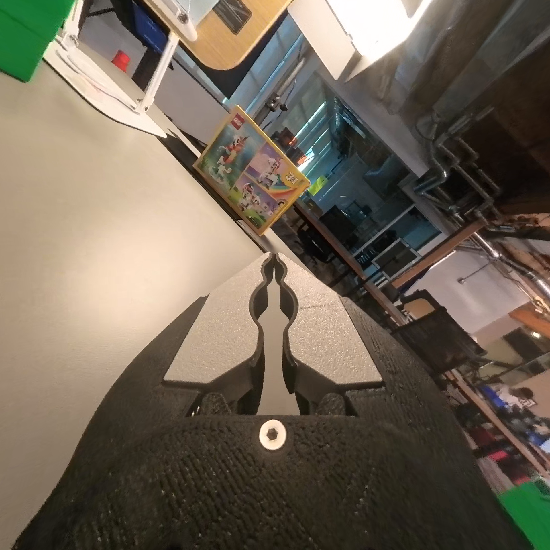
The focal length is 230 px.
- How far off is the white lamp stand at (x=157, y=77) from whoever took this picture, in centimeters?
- 39.7 centimeters
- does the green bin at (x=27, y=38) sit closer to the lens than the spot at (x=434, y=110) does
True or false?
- true
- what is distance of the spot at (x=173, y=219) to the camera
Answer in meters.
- 0.274 meters
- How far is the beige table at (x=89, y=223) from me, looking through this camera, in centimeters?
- 17.9 centimeters
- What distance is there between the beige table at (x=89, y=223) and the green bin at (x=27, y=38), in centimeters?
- 20.6 centimeters
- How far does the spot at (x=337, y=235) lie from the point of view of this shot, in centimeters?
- 314.4 centimeters
